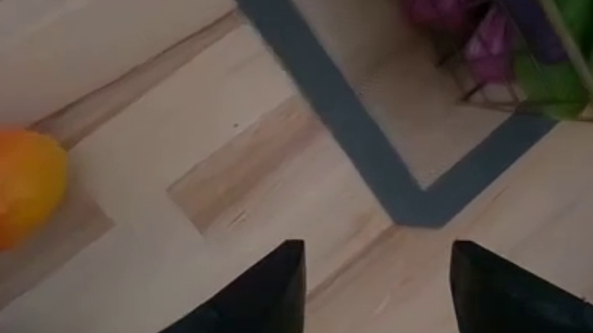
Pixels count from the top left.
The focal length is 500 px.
Q1. Between pixel <119, 42> and pixel <17, 283>, what's the distance? Use inches. Just the number.
A1. 4.9

Q2. Is pixel <123, 278> at less than 6 inches from the camera? Yes or no?
A2. No.

Q3. What is the true 3D distance from pixel <123, 278> to pixel <249, 111>? Use inches. Just the number.
A3. 4.2

Q4. Which is further into the scene, pixel <17, 283> or pixel <532, 178>?
A4. pixel <532, 178>

Q5. Tell me the distance from the camera to pixel <166, 37>. Use inches. Just the number.
A5. 10.1

